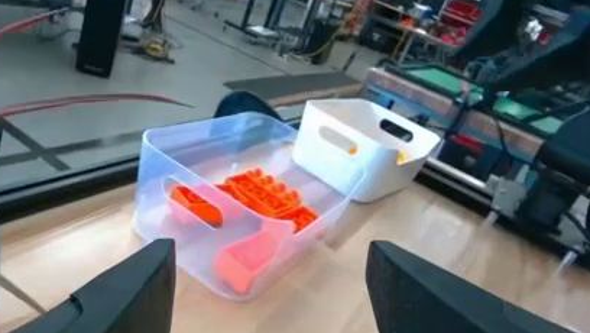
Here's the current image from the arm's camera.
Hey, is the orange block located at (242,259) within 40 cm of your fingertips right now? Yes.
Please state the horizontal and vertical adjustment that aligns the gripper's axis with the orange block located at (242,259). 0.8 cm left; 10.9 cm down.
